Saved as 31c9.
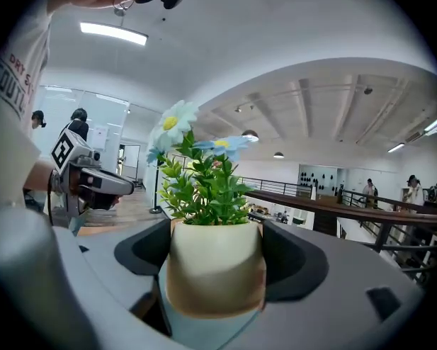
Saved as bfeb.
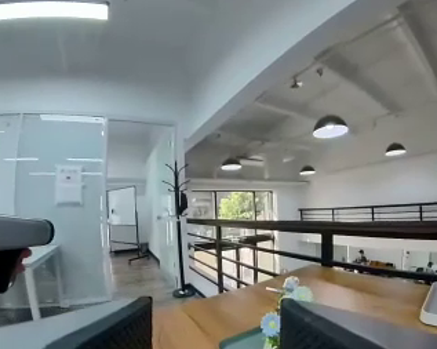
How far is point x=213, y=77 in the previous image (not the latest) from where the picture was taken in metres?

1.43 m.

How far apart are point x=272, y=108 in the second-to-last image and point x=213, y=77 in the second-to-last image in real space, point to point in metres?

2.98 m.

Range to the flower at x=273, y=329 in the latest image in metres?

0.27 m.

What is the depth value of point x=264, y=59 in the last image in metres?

1.57 m.

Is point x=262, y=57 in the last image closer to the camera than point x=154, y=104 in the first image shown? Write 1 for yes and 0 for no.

1

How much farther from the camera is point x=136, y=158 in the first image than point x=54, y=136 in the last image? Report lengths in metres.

1.39 m.

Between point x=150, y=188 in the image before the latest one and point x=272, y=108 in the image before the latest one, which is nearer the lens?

Point x=150, y=188 in the image before the latest one.

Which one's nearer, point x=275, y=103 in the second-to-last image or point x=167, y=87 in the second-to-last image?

Point x=167, y=87 in the second-to-last image.

